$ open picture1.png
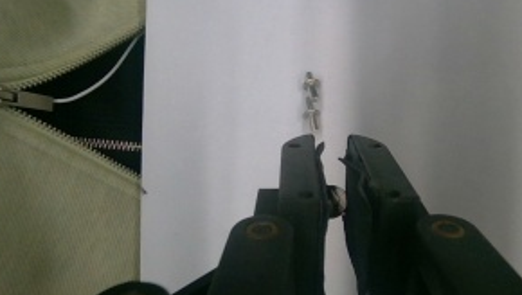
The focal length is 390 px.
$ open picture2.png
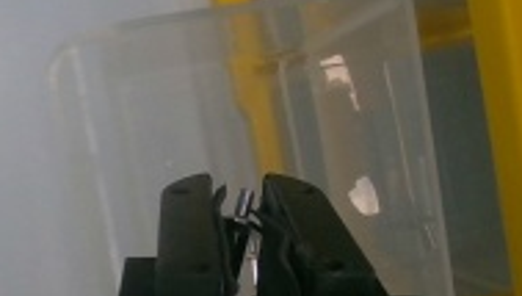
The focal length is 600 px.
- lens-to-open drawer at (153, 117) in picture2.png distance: 12.3 inches.
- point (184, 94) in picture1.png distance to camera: 8.2 inches.
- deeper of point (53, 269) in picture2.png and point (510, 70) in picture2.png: Point (53, 269) in picture2.png.
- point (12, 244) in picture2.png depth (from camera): 11.6 inches.
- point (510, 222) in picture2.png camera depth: 5.2 inches.
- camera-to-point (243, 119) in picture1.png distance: 8.1 inches.
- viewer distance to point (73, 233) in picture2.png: 11.9 inches.
